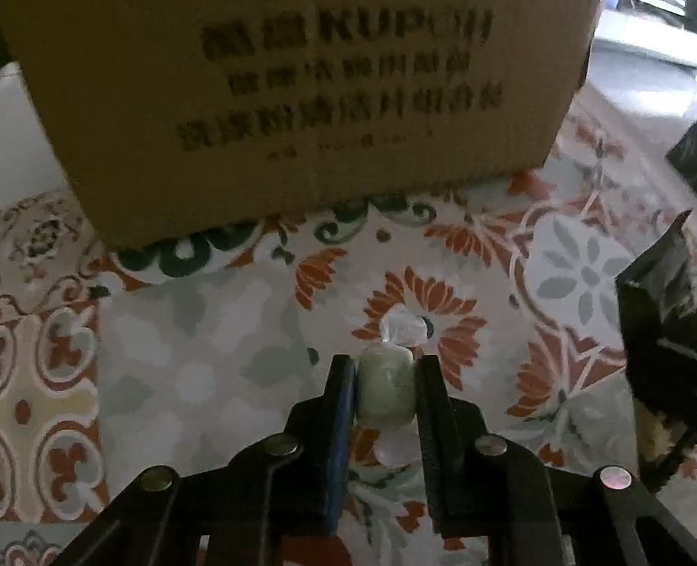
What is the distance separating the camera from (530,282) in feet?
0.572

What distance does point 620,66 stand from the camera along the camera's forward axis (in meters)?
1.912

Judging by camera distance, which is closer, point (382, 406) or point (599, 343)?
point (382, 406)

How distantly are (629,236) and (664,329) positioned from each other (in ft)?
0.410

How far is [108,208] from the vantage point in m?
0.149

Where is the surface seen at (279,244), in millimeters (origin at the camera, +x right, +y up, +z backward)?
(-31, 17, -184)

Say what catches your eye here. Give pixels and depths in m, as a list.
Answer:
- small pale green wrapped candy [387,388]: 0.124 m
- patterned tablecloth [229,345]: 0.157 m
- cracker packet [658,278]: 0.093 m
- brown cardboard box [309,37]: 0.116 m

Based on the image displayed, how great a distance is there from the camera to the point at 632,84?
1794mm

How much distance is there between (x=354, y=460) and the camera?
0.135 metres

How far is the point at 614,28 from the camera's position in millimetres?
1631

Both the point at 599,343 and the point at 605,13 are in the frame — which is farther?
the point at 605,13

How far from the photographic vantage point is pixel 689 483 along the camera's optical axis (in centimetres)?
11.8

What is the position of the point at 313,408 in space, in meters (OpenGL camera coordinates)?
(-0.009, -0.032, -0.102)

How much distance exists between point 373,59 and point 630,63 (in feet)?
9.601

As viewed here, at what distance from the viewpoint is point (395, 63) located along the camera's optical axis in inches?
5.18

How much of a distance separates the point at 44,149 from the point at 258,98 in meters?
0.217

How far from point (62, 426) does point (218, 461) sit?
0.239 feet

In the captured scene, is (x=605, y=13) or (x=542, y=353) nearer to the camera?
(x=542, y=353)
